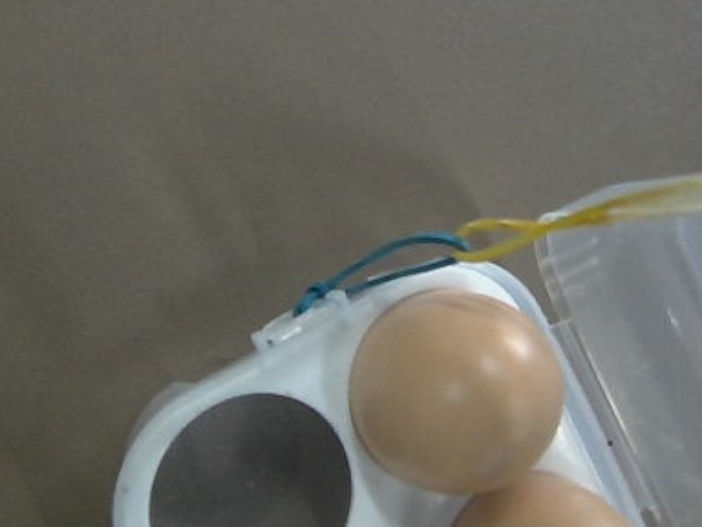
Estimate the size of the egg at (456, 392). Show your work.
Real size ≈ 4.3 cm
Opposite edges: (354, 364), (558, 421)
Apparent size = √((558 − 354)² + (421 − 364)²) = 212 px
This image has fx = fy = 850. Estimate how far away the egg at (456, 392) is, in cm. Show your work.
Distance = focal length × real size / apparent size = 850 × 4.3 / 212 = 17.2 cm
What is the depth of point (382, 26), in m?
0.229
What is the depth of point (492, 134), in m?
0.233
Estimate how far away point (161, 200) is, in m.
0.204
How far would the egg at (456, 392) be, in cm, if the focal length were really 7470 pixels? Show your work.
Distance = focal length × real size / apparent size = 7470 × 4.3 / 212 = 151.5 cm
